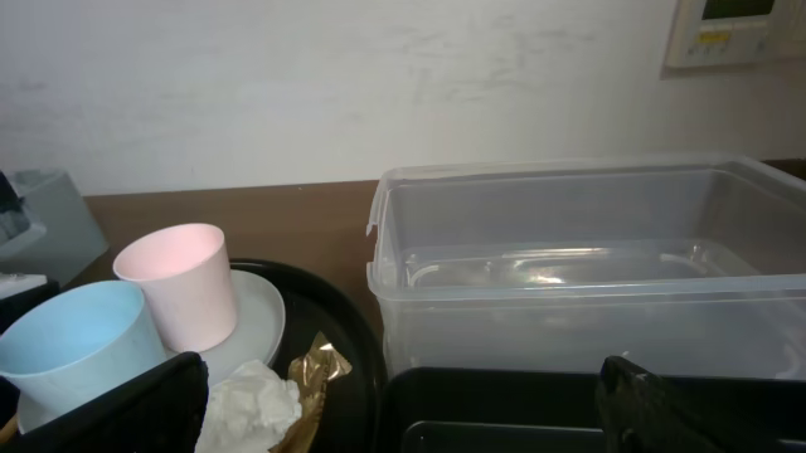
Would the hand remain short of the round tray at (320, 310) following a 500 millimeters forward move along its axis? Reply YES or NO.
NO
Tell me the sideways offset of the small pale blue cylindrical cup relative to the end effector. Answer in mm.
left 209 millimeters
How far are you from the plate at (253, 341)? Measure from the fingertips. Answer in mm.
270 millimeters
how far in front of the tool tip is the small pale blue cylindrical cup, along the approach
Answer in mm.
136 millimeters
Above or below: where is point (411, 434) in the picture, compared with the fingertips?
below
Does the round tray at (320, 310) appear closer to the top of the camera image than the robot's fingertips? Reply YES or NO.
YES
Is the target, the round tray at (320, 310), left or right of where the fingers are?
left
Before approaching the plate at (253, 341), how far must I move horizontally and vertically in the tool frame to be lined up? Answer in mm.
left 119 millimeters and down 152 millimeters
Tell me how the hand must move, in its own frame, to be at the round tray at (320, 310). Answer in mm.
left 70 millimeters, down 145 millimeters and forward 222 millimeters
